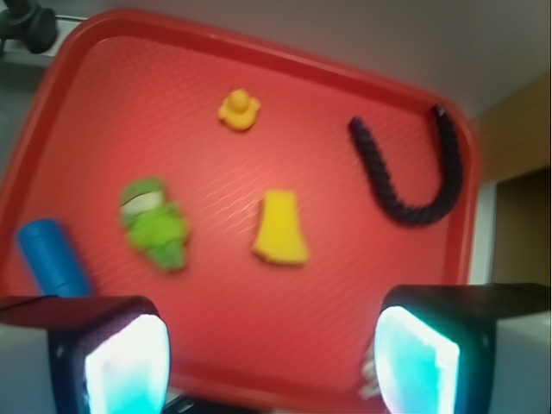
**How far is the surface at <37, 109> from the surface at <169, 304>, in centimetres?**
22.0 centimetres

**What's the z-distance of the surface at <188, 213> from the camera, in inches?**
10.5 inches

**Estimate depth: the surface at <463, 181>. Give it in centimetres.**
29.3 centimetres

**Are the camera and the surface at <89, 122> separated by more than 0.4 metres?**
no

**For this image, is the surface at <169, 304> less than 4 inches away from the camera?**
no

